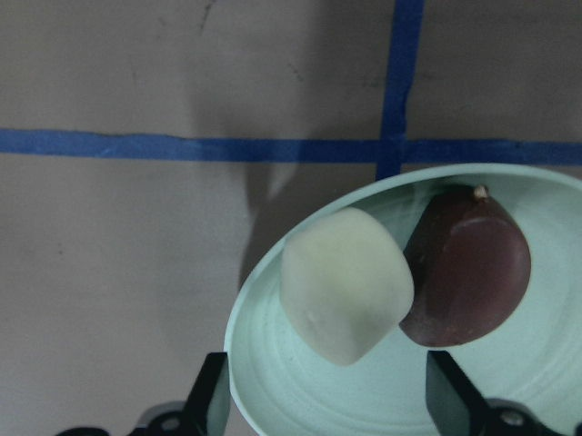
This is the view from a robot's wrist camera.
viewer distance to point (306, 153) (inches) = 6.8
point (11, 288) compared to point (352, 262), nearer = point (352, 262)
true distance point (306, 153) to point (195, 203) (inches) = 2.1
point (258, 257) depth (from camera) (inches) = 7.8
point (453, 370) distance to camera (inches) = 5.3
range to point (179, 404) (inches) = 9.9
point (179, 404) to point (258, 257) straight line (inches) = 4.7
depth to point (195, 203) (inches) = 7.3
